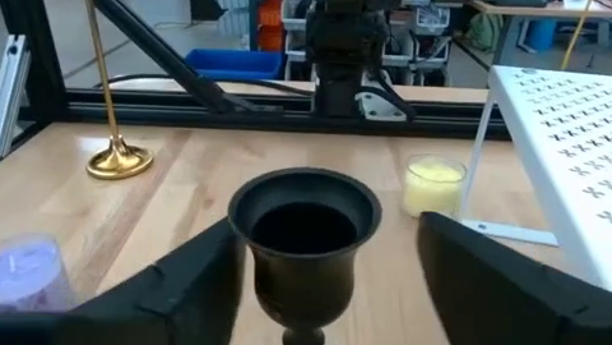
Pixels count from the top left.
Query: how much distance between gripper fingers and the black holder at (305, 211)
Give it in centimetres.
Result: 1.3 cm
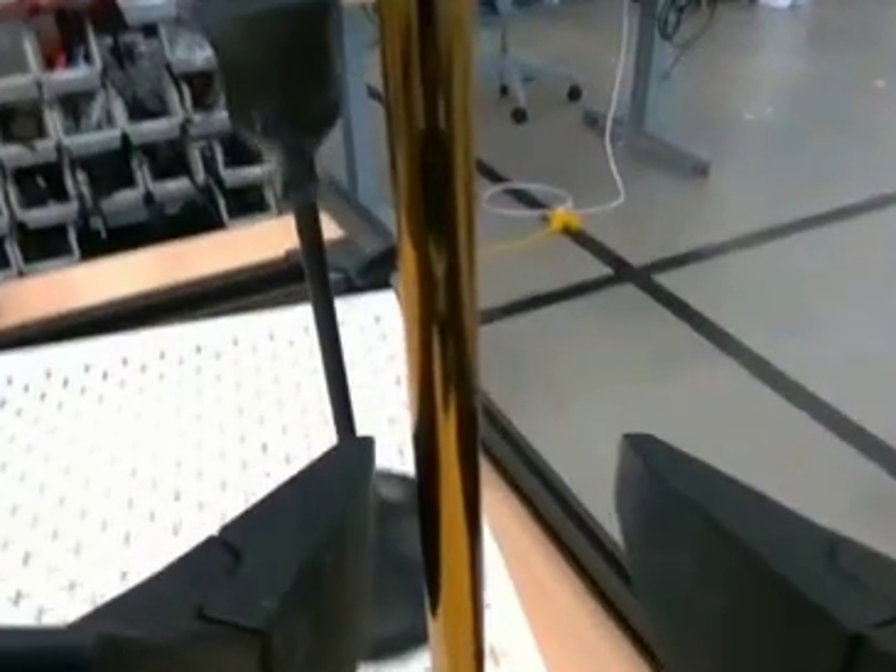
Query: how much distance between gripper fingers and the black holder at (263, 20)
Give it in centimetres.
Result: 9.2 cm
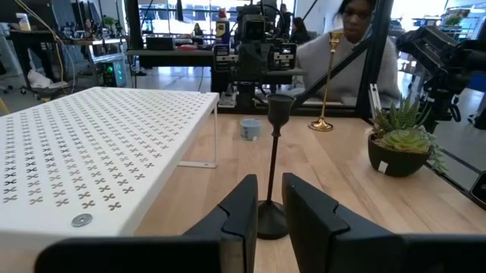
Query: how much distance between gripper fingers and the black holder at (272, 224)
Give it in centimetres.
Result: 21.5 cm
